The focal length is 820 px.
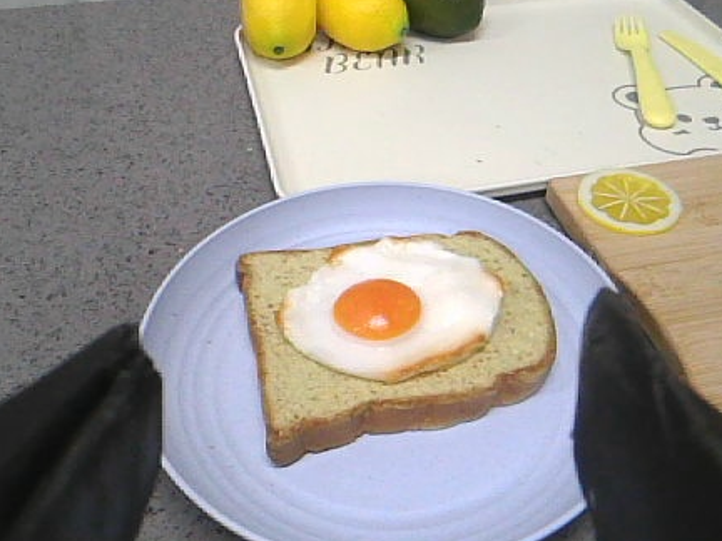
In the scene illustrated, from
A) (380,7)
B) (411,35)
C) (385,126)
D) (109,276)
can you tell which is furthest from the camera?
(411,35)

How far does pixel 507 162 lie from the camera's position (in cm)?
51.7

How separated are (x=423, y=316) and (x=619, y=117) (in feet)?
0.878

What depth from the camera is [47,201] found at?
49.1cm

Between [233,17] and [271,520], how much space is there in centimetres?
47.2

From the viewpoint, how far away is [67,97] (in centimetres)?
58.0

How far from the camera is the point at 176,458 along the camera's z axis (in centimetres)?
33.0

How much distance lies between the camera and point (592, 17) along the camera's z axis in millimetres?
673

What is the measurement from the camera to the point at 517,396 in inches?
14.59

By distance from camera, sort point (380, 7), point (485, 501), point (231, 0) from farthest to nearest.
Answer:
point (231, 0)
point (380, 7)
point (485, 501)

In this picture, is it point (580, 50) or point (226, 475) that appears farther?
point (580, 50)

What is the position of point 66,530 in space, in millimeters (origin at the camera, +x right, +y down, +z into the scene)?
(-29, 26, 86)

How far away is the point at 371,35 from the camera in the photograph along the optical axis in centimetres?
60.1

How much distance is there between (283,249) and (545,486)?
0.588 feet

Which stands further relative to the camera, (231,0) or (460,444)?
(231,0)

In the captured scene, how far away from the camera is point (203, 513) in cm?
34.1

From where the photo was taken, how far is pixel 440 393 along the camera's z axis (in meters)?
0.356

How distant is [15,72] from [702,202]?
1.587 feet

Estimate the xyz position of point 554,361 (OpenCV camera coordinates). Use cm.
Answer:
(8.7, 4.1, 37.3)

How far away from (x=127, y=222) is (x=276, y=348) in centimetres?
15.5

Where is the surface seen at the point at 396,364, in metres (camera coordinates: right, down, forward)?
(0.016, 0.041, 0.359)

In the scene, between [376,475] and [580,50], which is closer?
[376,475]

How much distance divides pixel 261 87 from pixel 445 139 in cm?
14.4
